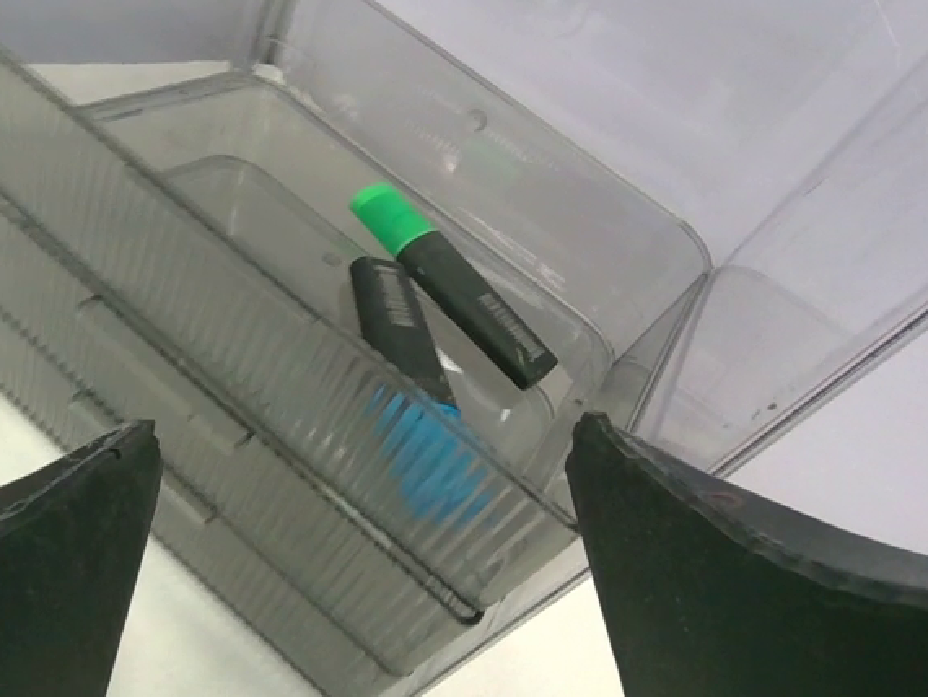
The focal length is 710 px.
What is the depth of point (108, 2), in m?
0.26
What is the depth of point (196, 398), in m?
0.23
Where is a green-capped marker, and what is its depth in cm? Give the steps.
Location: (406, 232)
Endpoints: (364, 189), (541, 377)
Size in pixels = sqrt((541 - 364)^2 + (377 - 189)^2) = 258 px
Real size ≈ 10.7 cm
Depth = focal length * real size / size in pixels = 710 * 10.7 / 258 = 29.4 cm
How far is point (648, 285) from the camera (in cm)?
29.7
